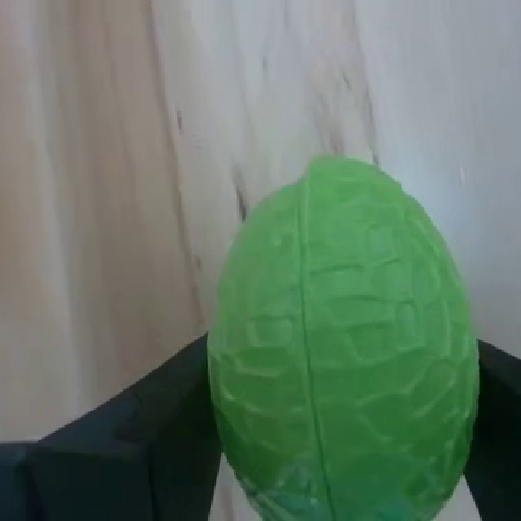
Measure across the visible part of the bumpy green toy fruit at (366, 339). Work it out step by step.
Physical span ≈ 4.3 cm
Opposite edges: (210, 339), (473, 339)
Apparent span = 473 - 210 = 263 px
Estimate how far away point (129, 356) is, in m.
0.12
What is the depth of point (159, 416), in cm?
6.5
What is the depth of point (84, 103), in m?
0.13
